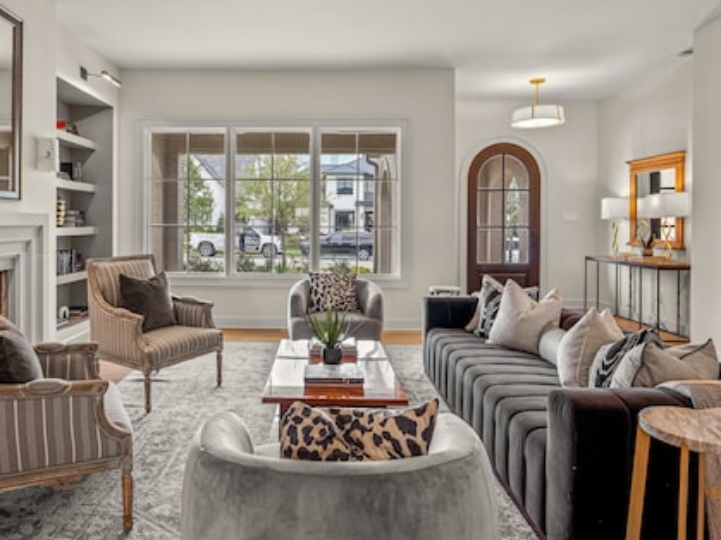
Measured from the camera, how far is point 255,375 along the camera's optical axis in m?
4.47

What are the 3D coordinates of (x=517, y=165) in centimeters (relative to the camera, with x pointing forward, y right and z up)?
(821, 211, 143)

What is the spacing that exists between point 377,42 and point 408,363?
113 inches

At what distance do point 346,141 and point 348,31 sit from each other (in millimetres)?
1529

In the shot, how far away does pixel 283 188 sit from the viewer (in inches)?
251

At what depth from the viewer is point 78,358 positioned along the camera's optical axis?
8.74ft

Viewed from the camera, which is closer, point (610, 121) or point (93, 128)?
point (93, 128)

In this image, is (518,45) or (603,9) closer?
(603,9)

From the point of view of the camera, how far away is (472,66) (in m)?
6.17

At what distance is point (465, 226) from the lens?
8111mm

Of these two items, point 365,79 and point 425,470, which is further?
point 365,79

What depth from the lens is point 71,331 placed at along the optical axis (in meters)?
5.17

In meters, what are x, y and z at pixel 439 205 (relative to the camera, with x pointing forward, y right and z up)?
(6.36, 0.83, 0.70)

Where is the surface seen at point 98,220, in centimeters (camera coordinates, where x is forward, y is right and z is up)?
(599, -276, 52)

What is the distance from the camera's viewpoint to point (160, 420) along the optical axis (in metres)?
3.46

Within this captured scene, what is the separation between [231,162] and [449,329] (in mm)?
3264

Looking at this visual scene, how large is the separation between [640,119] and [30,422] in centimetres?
715

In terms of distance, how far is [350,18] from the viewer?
465 centimetres

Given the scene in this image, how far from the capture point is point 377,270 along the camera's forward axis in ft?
21.4

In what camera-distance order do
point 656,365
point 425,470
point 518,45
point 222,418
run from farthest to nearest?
point 518,45, point 656,365, point 222,418, point 425,470

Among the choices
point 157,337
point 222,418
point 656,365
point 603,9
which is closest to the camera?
point 222,418

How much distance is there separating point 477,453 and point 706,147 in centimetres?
486

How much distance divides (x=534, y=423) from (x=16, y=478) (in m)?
1.92
